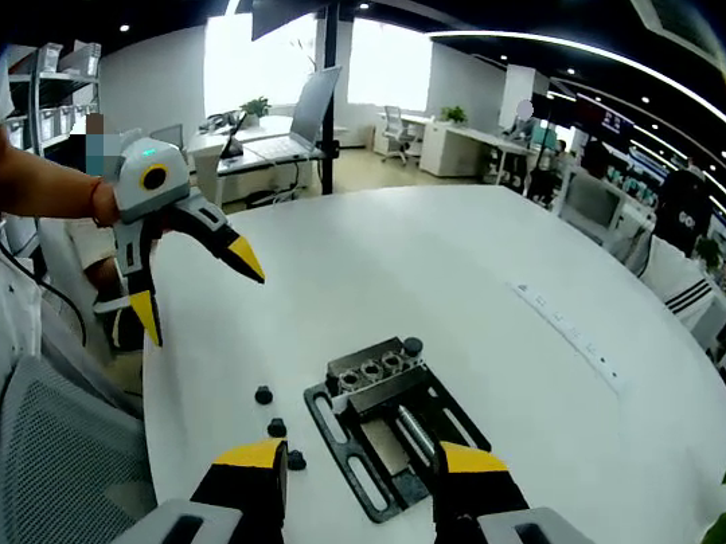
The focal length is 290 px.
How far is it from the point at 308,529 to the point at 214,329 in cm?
26.6

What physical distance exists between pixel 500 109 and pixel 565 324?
6.461 m

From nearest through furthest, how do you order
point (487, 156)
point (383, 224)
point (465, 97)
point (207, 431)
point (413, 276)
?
point (207, 431) < point (413, 276) < point (383, 224) < point (487, 156) < point (465, 97)

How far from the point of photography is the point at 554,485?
18.5 centimetres

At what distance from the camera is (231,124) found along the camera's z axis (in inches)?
95.57

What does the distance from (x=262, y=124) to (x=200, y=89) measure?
169.5 cm

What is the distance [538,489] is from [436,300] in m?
0.296

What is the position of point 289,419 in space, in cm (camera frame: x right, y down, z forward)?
(-7.1, 14.2, 24.4)

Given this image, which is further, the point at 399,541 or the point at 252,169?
the point at 252,169

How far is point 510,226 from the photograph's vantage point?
70.2 centimetres

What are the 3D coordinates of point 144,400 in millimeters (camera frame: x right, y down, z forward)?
(-248, 137, 228)

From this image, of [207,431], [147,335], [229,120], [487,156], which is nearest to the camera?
[207,431]

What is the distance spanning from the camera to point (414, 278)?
45.3 cm

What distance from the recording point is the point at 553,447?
0.223 meters

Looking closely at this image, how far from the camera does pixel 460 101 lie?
4707 mm

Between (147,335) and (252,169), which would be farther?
(252,169)

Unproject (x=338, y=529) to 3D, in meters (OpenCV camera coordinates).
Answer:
(-0.018, 0.207, 0.161)

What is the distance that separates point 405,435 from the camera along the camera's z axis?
0.711 ft

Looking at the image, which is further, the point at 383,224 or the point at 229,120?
the point at 229,120

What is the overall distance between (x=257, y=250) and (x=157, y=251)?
22.9cm

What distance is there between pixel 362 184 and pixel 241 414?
3079mm

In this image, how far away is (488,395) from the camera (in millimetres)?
283

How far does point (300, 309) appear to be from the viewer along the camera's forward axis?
14.77 inches
